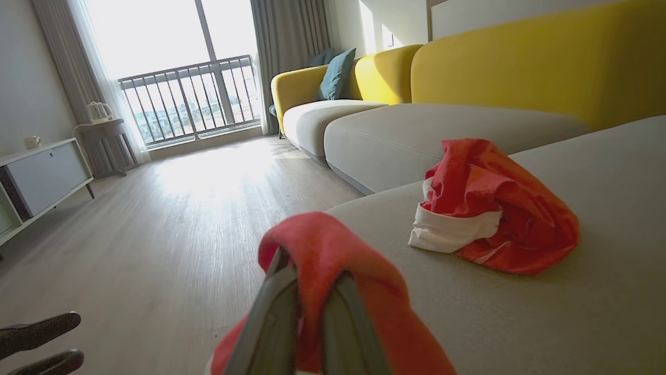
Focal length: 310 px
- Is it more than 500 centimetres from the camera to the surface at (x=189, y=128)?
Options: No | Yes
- No
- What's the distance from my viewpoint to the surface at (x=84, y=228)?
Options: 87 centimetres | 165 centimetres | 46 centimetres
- 165 centimetres
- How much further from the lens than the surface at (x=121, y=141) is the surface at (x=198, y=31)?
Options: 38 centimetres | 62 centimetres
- 62 centimetres
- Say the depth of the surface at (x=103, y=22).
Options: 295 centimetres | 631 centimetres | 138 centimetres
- 295 centimetres
